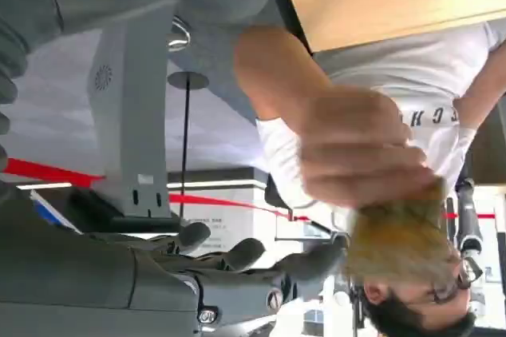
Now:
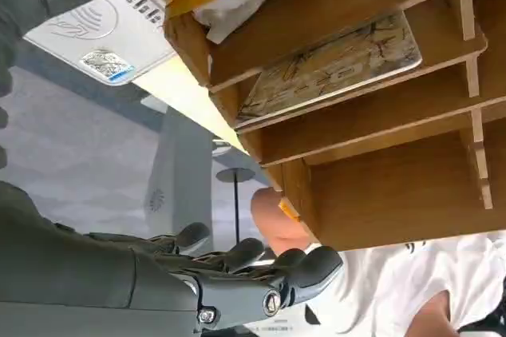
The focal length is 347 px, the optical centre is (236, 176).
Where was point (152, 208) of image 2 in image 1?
[97, 87]
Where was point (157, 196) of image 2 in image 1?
[104, 72]
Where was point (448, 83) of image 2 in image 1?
out of view
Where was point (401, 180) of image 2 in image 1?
out of view
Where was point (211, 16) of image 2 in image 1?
out of view
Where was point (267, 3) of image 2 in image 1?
out of view
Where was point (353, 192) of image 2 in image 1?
out of view
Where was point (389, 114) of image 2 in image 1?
out of view
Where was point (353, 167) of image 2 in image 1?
out of view
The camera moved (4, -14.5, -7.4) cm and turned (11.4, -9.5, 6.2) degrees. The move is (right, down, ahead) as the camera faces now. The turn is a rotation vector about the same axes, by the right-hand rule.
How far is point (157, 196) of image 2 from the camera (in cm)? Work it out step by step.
Same point in image 1: (104, 72)
Lens distortion: small
Corrected for the turn = (104, 72) rotated by (-11.4, 9.5, -6.2) degrees = (164, 158)
Shift in y = 158 - 196 = -38 px
Pixels from centre = 158 - 176 = -18 px
Depth = (focal length × move down - pixels from centre × move ahead) / shift = (347 × (-14.5) - (-18) × (-7.4)) / (-38) = (-5031.5 - 133.2) / (-38) = -5164.7 / (-38) = 135.9 cm
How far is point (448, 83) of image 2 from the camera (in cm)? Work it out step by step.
Same point in image 1: out of view, so can't triangulate
Depth by eye ≈ 14.8 cm
